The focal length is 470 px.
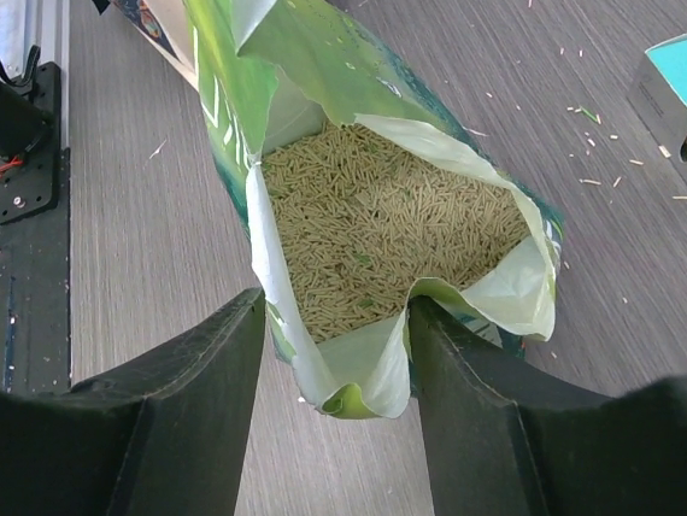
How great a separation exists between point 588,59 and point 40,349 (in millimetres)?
513

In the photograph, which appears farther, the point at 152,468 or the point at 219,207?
the point at 219,207

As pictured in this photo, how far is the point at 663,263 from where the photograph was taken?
300 millimetres

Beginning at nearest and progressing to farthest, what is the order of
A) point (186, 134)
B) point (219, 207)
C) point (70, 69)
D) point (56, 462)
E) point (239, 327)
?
point (56, 462) < point (239, 327) < point (219, 207) < point (186, 134) < point (70, 69)

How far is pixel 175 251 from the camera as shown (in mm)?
403

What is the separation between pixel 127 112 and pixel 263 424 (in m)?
0.350

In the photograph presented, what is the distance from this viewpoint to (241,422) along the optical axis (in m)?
0.122

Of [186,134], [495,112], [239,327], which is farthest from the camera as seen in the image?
[186,134]

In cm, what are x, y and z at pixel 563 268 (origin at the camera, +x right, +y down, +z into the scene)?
(14.7, 0.7, 31.5)

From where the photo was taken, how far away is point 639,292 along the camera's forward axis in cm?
29.8

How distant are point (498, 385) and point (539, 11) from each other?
415 millimetres

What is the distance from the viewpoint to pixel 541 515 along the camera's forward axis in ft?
0.201

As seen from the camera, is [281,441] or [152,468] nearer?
[152,468]

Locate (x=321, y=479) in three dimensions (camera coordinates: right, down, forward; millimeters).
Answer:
(-15, 143, 309)

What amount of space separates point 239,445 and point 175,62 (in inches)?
16.87

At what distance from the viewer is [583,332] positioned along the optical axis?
0.979 ft

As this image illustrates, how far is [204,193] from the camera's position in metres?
0.418

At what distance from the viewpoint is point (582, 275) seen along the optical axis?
0.310 meters

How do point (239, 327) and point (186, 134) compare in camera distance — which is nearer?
point (239, 327)

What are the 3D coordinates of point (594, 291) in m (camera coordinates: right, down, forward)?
(0.163, 0.021, 0.305)

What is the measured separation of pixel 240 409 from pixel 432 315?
5.4 centimetres

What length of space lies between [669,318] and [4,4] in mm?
822

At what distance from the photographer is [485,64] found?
388mm
